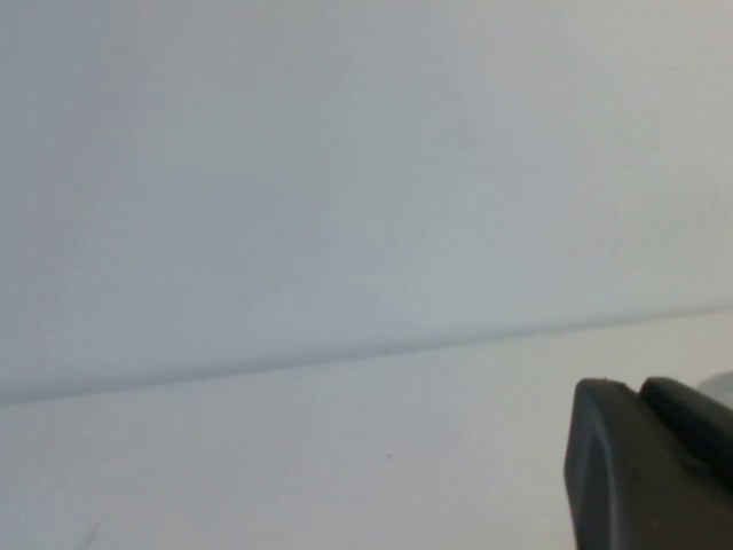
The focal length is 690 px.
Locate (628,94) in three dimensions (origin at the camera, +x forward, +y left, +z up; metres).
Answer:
(0.698, -0.266, 0.190)

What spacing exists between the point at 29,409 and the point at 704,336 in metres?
0.73

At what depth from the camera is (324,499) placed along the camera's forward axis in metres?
0.54

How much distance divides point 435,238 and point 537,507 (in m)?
0.33

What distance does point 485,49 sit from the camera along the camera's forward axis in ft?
2.20

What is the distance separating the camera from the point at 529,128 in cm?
70.6

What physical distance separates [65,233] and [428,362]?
1.332 ft

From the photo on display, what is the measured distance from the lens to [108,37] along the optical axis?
0.65 m

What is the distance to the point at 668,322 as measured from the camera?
79.1 centimetres

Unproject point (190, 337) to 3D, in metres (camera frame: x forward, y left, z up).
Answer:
(0.779, 0.193, -0.060)

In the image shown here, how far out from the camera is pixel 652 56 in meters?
0.69

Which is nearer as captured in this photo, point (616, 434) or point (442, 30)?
point (616, 434)

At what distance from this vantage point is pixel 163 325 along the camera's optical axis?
0.77 m

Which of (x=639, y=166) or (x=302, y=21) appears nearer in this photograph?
(x=302, y=21)

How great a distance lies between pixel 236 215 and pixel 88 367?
9.81 inches

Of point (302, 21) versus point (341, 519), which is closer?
point (341, 519)

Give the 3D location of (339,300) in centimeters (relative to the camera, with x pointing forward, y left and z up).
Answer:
(77.1, 2.5, -1.9)

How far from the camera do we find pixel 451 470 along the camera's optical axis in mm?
556

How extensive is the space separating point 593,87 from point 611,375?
0.29 m

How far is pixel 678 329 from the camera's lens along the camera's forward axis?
771mm

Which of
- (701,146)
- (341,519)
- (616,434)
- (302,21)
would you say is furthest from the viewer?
(701,146)

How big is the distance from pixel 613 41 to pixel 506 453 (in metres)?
0.41

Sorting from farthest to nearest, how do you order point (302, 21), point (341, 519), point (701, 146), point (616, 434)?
1. point (701, 146)
2. point (302, 21)
3. point (341, 519)
4. point (616, 434)
